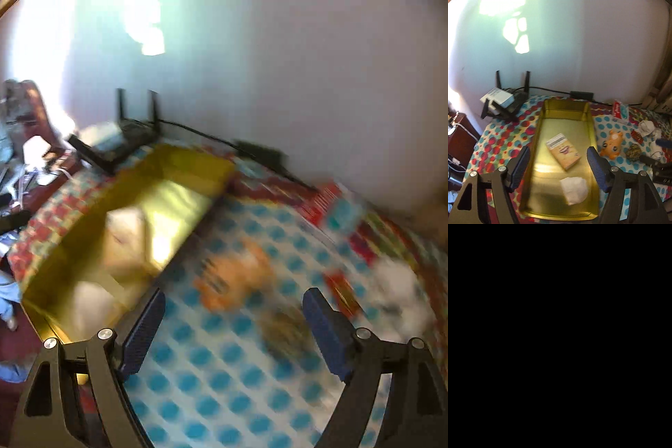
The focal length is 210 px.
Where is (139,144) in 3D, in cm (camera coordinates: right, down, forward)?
(-17.9, -16.9, 40.3)

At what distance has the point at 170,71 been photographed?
329 mm

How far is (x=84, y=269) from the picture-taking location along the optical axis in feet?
0.81

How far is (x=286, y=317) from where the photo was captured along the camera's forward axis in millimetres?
209

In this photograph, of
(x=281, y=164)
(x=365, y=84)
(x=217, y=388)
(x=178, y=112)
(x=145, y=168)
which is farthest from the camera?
(x=178, y=112)

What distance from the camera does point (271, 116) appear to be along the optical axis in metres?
0.31

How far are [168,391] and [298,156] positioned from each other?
38.5 cm

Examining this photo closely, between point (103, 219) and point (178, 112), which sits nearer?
point (103, 219)

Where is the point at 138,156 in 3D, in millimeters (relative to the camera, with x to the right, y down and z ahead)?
(-179, -142, 401)

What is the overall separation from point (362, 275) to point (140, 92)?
561 millimetres

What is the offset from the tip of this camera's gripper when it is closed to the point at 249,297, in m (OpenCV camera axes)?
(0.021, 0.040, 0.099)

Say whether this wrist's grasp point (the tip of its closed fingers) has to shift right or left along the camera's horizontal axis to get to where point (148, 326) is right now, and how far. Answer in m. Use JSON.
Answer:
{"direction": "left", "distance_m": 0.041}

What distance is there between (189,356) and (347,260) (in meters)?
0.23

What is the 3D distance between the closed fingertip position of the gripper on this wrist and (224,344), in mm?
107

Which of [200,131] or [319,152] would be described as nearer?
[319,152]

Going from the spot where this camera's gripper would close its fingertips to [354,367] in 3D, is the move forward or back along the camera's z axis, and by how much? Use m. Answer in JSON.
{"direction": "back", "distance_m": 0.077}

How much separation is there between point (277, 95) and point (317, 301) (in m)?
0.31

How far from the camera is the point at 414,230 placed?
25.8cm

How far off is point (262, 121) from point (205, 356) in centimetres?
35.1

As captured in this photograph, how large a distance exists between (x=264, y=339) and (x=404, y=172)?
31.4 cm

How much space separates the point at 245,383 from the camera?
6.58 inches

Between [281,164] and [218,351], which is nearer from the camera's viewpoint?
[218,351]

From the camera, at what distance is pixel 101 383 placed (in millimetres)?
43

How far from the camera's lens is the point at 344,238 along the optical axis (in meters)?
0.27

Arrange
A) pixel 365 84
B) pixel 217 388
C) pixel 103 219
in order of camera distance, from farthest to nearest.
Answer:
pixel 103 219
pixel 365 84
pixel 217 388

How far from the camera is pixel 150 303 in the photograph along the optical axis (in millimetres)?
89

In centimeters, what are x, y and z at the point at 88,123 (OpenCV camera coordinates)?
(-50.3, -37.4, 60.1)
